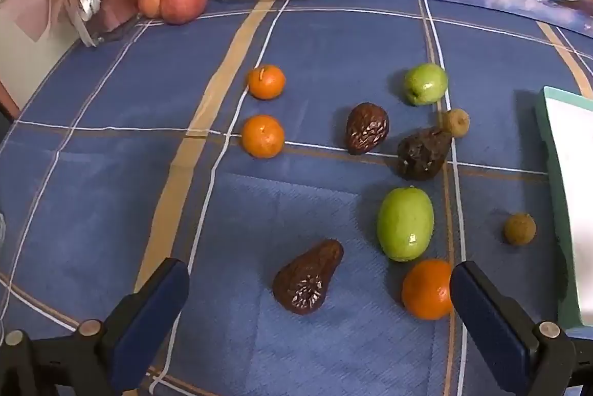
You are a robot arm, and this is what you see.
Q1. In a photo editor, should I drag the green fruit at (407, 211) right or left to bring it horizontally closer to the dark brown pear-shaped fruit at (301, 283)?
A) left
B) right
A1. A) left

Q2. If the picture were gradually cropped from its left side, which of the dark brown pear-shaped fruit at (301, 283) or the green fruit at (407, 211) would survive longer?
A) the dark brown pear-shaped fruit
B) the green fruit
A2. B) the green fruit

